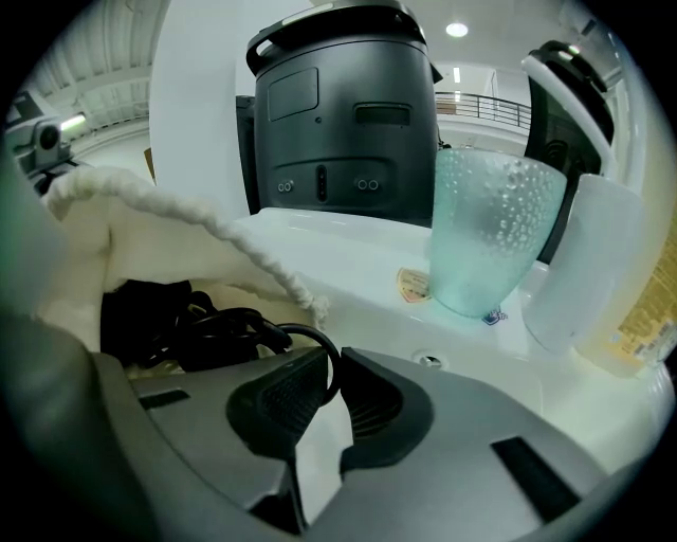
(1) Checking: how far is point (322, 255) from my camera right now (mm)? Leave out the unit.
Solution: 174
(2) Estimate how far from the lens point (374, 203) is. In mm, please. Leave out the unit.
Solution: 360
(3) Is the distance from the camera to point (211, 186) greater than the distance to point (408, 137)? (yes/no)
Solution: Yes.
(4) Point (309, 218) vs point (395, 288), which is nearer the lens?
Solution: point (395, 288)
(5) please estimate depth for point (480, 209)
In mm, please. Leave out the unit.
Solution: 62
